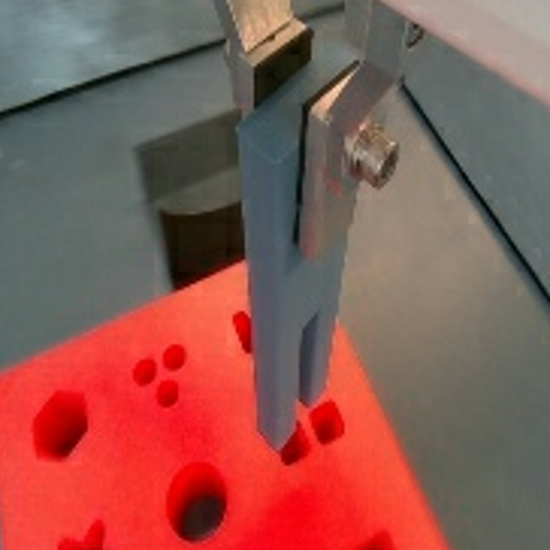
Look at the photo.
Give me the depth of the long grey-blue bar at [291, 273]. (Unit: centimetres) Answer: 15.8 cm
I want to know how far pixel [234, 161] is from the camera. (Unit: centimetres) Answer: 44.7 cm
How much is the distance from the long grey-blue bar at [291, 273] to pixel [55, 200]? (Unit: centimetres) Answer: 35.4 cm
Need depth of pixel [55, 200] from the camera. (Unit: centimetres) Answer: 43.9 cm
How much distance separates the camera from pixel [394, 113]? (Unit: centimetres) Answer: 50.4 cm
